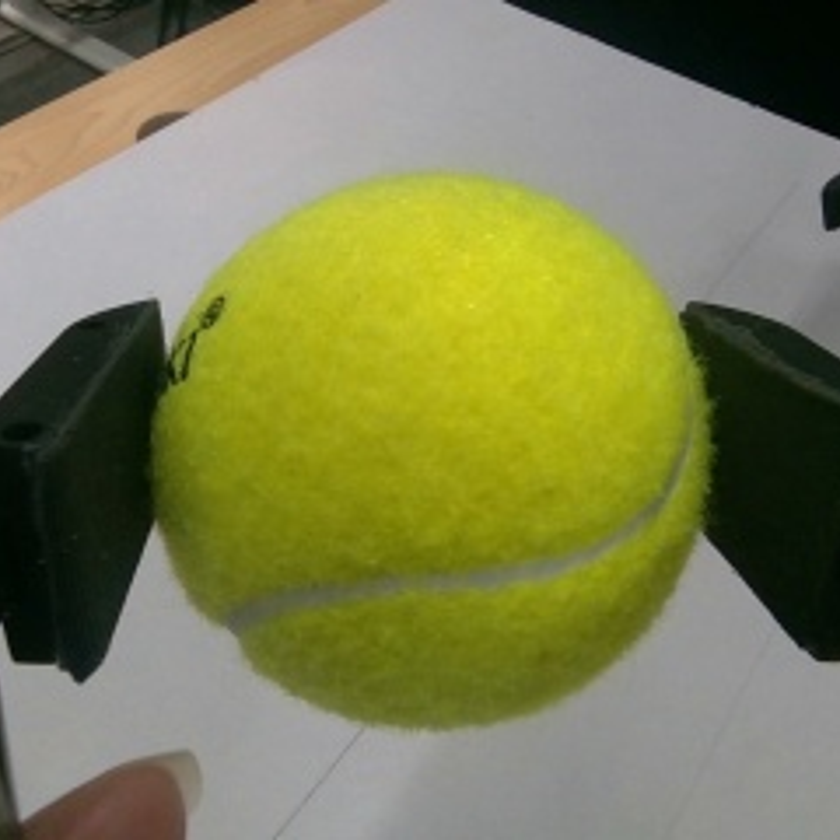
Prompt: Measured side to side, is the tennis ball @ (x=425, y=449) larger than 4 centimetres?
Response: yes

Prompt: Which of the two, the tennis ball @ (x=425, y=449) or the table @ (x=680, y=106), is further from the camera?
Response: the table

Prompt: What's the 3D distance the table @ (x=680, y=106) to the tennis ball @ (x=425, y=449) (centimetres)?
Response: 49.3 centimetres

